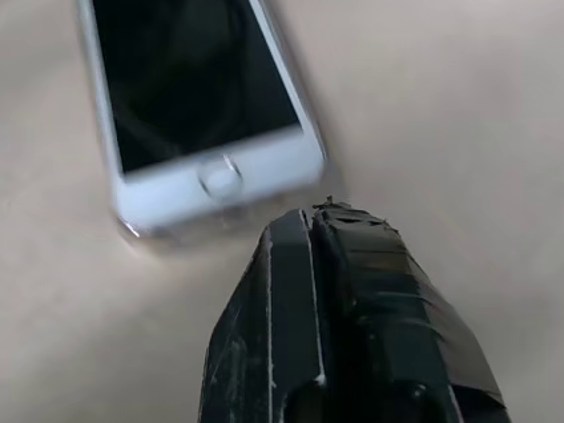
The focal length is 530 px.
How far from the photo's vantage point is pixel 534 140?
154 millimetres

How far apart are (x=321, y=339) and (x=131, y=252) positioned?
0.095 m

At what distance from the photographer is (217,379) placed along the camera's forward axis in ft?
0.204

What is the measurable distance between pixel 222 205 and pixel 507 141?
0.085 metres

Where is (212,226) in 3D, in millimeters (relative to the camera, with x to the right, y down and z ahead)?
(-19, 4, 147)

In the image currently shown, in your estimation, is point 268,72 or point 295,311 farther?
point 268,72

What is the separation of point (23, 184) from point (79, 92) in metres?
0.034

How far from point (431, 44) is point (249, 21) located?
59 mm

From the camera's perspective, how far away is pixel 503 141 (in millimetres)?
155

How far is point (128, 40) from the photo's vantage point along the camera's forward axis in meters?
0.160

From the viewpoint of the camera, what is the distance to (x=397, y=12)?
175 millimetres

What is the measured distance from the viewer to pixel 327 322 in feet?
0.229

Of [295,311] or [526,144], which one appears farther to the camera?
[526,144]

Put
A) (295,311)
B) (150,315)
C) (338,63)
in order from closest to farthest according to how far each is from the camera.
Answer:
(295,311), (150,315), (338,63)

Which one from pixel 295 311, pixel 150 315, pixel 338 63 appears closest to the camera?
pixel 295 311

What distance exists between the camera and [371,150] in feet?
0.510

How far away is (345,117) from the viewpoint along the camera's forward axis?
0.525 ft

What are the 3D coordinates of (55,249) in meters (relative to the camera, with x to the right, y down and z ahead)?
(-0.063, 0.011, 0.145)

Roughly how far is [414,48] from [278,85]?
48mm

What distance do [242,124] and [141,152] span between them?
0.097 feet

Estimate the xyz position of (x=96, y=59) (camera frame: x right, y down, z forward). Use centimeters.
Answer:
(-5.8, -4.8, 15.9)

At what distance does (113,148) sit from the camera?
0.479 ft

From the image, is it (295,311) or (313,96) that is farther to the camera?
(313,96)
